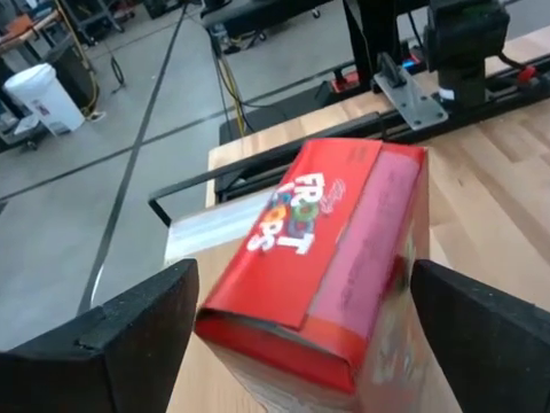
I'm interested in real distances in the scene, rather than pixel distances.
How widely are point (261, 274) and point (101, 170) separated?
300.3 centimetres

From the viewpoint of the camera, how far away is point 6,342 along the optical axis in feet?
5.91

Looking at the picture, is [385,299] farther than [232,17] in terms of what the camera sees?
No

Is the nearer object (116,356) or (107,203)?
(116,356)

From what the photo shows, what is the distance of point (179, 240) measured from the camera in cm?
30.8

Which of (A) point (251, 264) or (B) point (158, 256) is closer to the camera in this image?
(A) point (251, 264)

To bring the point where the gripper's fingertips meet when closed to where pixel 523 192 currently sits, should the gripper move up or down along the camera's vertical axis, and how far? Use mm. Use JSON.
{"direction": "up", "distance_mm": 36}

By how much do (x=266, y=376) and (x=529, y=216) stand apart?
388 mm

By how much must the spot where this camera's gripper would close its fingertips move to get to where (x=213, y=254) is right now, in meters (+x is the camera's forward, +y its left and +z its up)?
(0.173, 0.056, -0.016)

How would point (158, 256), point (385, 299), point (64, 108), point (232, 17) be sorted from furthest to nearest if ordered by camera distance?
point (64, 108) > point (158, 256) > point (232, 17) > point (385, 299)

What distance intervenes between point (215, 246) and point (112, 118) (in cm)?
357.5

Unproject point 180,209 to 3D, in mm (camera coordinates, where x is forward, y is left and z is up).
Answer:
(2103, 536, -16)

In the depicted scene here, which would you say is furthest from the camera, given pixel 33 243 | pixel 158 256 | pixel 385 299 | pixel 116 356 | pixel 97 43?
pixel 97 43

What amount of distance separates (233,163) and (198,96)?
9.005ft

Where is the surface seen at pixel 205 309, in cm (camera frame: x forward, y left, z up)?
(9.2, 1.7, -2.5)

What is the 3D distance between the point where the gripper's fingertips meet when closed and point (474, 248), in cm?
32.8

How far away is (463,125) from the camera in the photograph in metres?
0.50

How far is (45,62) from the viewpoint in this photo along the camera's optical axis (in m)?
3.39

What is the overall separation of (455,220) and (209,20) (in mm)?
709

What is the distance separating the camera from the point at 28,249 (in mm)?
2348

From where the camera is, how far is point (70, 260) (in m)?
2.10

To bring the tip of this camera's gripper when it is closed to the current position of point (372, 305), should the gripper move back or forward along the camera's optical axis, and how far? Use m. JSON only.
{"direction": "back", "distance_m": 0.026}

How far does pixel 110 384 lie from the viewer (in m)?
0.06

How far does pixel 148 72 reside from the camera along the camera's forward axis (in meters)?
4.04

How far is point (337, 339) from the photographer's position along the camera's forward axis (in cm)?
7.7

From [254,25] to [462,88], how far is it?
523 millimetres

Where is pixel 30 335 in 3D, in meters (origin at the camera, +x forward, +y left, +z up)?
(1.777, 1.193, -0.628)
